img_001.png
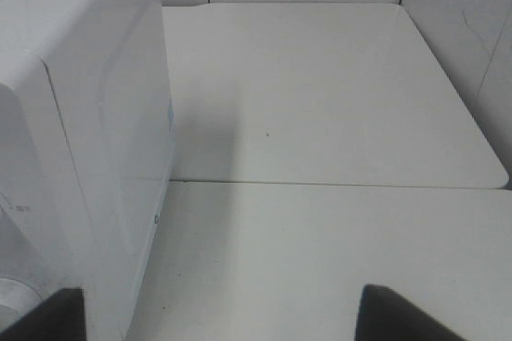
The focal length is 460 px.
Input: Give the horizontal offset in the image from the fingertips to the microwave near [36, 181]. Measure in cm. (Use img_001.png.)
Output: Left: 8.6 centimetres
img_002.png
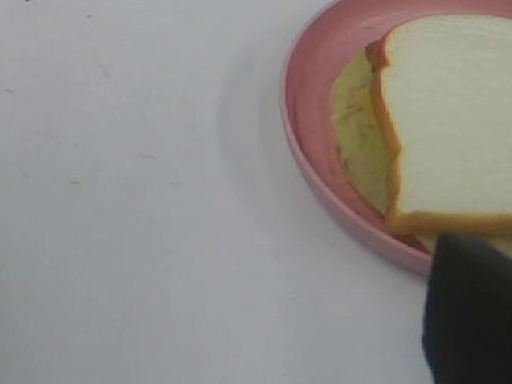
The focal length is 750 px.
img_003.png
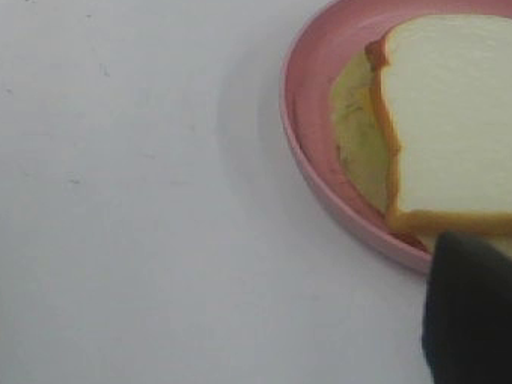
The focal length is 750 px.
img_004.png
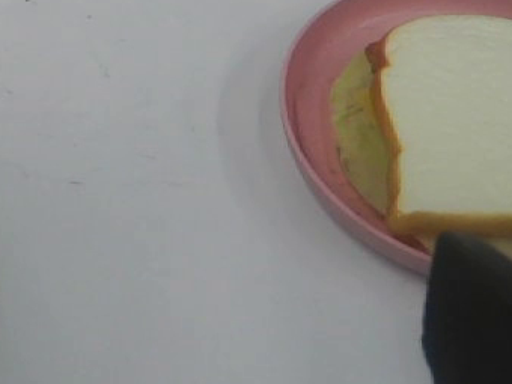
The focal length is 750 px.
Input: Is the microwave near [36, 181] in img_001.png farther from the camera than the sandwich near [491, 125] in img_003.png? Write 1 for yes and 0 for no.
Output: 0
